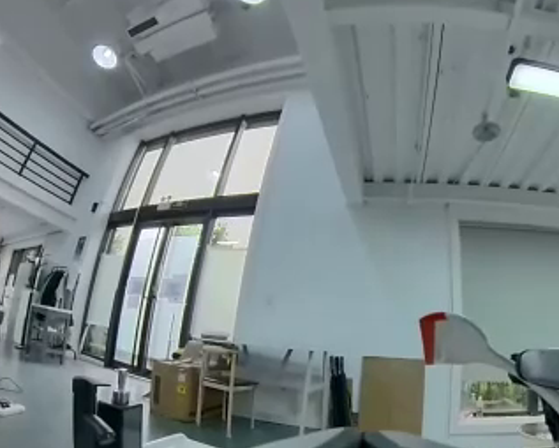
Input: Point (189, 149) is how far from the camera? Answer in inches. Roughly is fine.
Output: I'd estimate 204 in.
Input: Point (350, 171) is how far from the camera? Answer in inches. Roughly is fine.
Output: I'd estimate 97 in.
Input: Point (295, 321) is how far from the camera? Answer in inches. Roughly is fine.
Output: I'd estimate 102 in.
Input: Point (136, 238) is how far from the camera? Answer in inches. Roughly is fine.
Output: I'd estimate 182 in.
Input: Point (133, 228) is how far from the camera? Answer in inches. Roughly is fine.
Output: I'd estimate 184 in.
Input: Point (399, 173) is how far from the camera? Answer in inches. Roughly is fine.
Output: I'd estimate 105 in.
